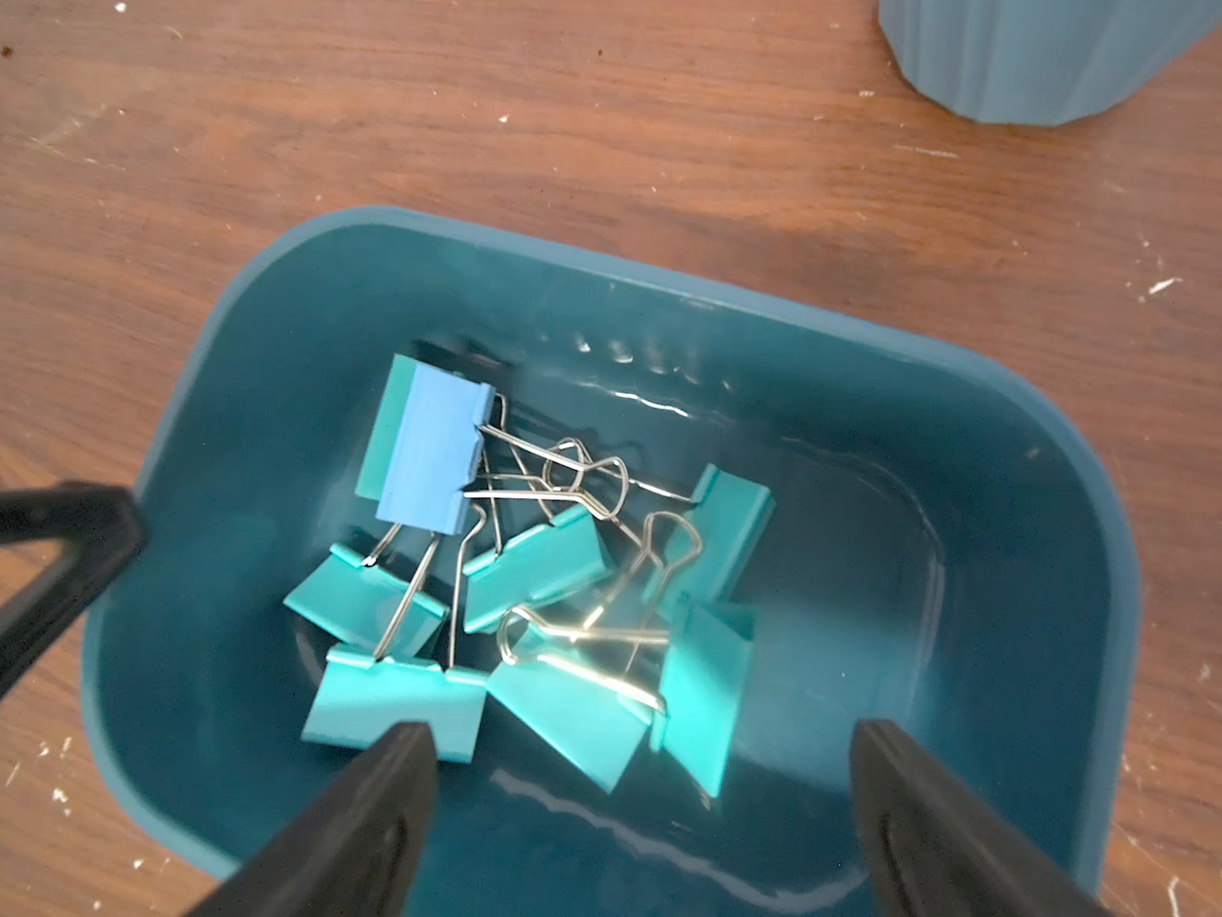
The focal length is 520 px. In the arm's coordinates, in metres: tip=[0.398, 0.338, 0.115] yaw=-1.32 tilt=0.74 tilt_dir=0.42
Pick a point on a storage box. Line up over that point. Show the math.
Storage box: pixel (217, 471)
Where the gripper would land: (660, 694)
Error right in the image ≈ -0.141 m
Error up in the image ≈ 0.063 m
Image right, in the arm's axes = (cos(yaw), sin(yaw)) = (cos(-1.32), sin(-1.32)) = (0.248, -0.969)
Image up, in the arm's axes = (-sin(yaw), cos(yaw)) = (0.969, 0.248)
Move = error right × image right + error up × image up = -0.141 × (0.248, -0.969) + 0.063 × (0.969, 0.248) = (0.026, 0.152) m
Target = tip + move = (0.398, 0.338) + (0.026, 0.152) = (0.424, 0.490) m
Distance to move = √(0.026² + 0.152²) = 0.154 m
Lined up already (within 0.02 m)? 0.154 ≥ 0.02, so no
